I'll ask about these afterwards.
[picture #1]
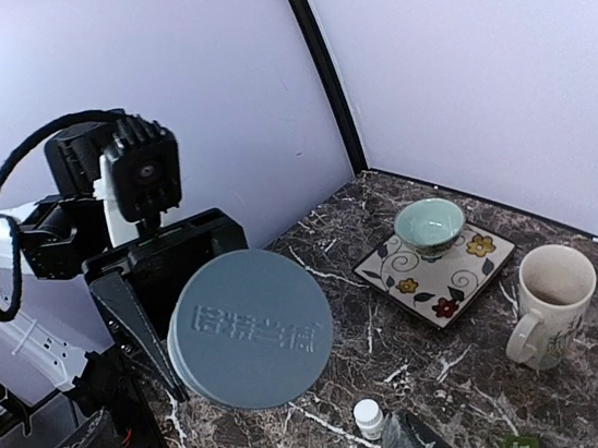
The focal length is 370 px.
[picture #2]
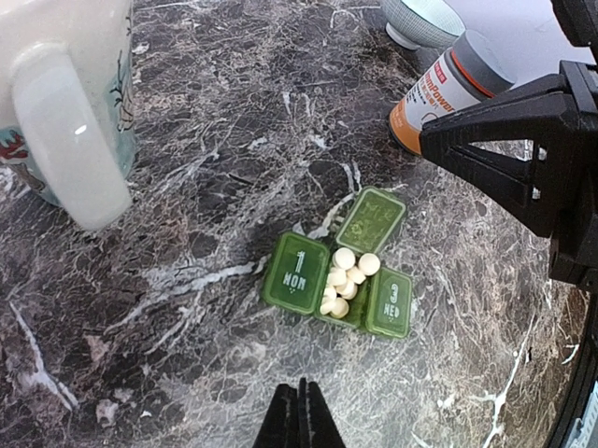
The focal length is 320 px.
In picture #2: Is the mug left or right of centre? left
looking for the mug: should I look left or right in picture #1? right
